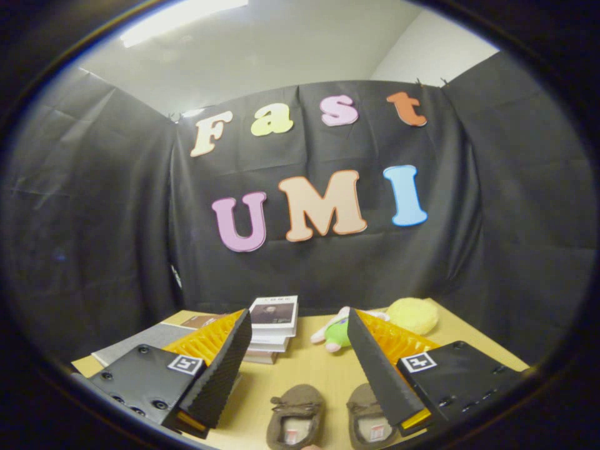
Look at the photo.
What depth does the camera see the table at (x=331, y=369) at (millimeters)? Around 389 mm
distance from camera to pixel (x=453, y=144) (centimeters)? Around 77.3 cm
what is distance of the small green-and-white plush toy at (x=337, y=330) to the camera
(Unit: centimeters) Around 48.4 cm
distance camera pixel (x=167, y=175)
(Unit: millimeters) Around 1096 mm
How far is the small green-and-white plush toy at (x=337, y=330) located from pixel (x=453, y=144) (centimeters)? Around 112.2 cm
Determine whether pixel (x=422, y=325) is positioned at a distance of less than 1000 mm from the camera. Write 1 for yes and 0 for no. 1
